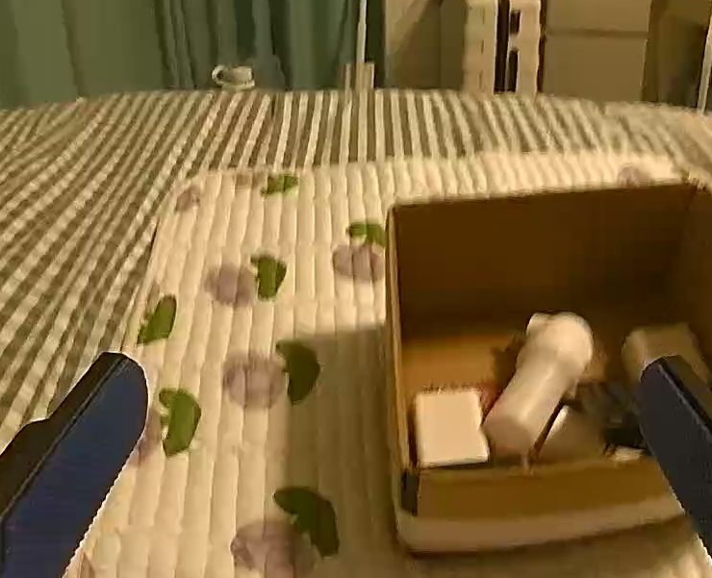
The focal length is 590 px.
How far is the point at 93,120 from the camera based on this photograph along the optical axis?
637 mm

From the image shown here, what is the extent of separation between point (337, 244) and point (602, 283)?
0.216 m

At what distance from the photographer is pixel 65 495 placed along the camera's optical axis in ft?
0.263

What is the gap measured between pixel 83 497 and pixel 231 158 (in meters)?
0.538

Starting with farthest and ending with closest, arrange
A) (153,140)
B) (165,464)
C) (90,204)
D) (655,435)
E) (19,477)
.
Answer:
(153,140)
(90,204)
(165,464)
(655,435)
(19,477)

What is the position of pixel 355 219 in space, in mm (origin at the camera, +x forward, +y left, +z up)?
(515, 1, 60)

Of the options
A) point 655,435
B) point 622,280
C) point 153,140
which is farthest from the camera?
point 153,140

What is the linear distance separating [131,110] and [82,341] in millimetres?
407

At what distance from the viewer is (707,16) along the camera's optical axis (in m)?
1.669

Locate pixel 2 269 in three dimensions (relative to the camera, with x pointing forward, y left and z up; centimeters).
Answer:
(37.9, 25.8, 0.4)

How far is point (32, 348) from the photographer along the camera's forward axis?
0.334 metres

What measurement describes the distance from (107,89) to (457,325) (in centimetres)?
172.4

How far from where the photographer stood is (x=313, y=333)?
417 millimetres

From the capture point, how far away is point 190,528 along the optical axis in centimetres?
29.5

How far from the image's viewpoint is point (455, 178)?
0.553 metres

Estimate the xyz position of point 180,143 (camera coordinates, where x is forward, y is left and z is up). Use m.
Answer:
(0.586, 0.185, 0.146)

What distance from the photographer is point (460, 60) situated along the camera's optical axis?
1.891 meters

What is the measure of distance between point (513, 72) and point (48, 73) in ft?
4.804

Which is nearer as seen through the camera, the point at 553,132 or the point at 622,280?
the point at 622,280

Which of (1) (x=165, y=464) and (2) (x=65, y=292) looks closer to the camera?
(1) (x=165, y=464)

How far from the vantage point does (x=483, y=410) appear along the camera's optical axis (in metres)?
0.359

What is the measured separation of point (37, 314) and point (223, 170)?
26.6 centimetres

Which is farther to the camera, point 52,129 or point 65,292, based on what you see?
point 52,129
